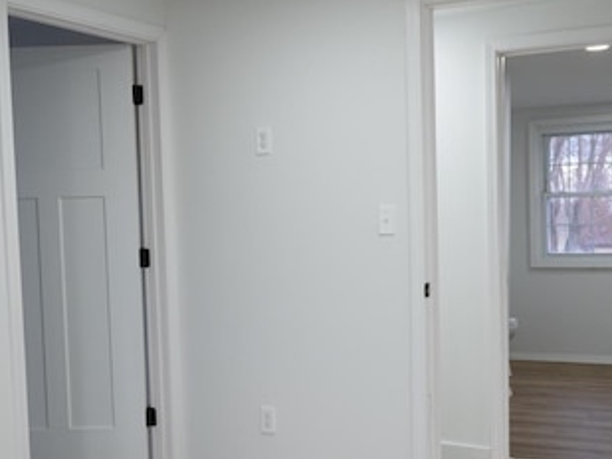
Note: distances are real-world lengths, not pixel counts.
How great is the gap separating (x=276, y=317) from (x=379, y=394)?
56cm

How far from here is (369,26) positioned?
3.50 m

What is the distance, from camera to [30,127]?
12.9 feet

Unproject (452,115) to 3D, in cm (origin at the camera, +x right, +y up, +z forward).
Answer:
(72, 56, 430)

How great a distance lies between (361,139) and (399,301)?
26.4 inches

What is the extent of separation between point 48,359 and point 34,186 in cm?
77

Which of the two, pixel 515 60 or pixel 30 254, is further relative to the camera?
pixel 515 60

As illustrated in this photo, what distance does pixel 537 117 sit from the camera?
7633 millimetres

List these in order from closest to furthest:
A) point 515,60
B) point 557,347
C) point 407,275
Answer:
point 407,275 → point 515,60 → point 557,347

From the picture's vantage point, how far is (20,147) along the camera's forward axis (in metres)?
3.93

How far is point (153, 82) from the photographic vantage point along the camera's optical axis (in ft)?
12.7

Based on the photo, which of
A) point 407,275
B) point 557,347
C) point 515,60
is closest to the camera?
point 407,275

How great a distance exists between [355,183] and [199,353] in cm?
108

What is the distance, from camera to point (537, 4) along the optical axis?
13.4 ft

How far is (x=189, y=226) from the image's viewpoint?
3.91 meters

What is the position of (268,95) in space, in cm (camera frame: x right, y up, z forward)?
(-16, 56, 372)

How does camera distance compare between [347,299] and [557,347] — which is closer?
[347,299]

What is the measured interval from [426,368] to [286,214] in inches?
34.6

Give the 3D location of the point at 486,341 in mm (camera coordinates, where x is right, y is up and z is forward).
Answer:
(878, -545, 4179)

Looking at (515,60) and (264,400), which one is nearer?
(264,400)

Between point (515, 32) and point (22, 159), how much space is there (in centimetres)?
234

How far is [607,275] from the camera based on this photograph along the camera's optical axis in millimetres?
7333

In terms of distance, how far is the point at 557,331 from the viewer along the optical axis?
7.52 meters
